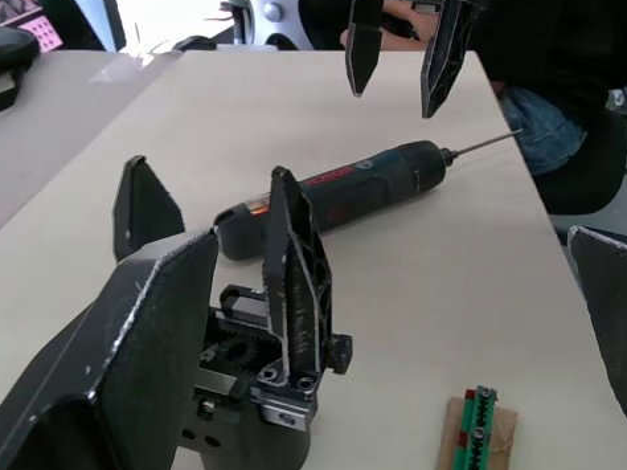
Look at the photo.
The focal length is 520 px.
greater camera distance (the point at (138, 81), the point at (262, 364)) - The point at (138, 81)
camera depth of the point at (586, 88) - 93 cm
nearer item, the point at (517, 220) vs the point at (573, 138) - The point at (517, 220)
distance from camera to the point at (356, 16) - 36 cm
the point at (192, 237) camera distance - 9 cm
